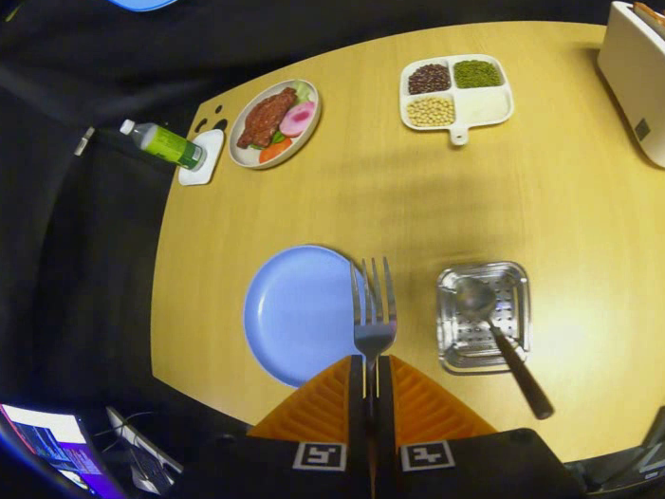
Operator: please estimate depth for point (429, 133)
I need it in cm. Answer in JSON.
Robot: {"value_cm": 37.9}
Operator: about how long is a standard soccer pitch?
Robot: a standard soccer pitch is about 105 meters long.
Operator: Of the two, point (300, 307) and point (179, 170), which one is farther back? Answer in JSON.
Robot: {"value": "point (179, 170)"}
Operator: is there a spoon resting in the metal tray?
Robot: yes, there is
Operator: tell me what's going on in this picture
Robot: a gripper with orange fingers holds a fork over a wooden table set with a plate, a dish of food, a divided tray of beans, and a metal tray with a spoon in it.
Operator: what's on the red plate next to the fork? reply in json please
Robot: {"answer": "nothing, it looks empty", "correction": "the plate next to the fork is blue, not red"}
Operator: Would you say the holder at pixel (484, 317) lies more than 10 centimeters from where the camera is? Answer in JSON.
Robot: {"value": true}
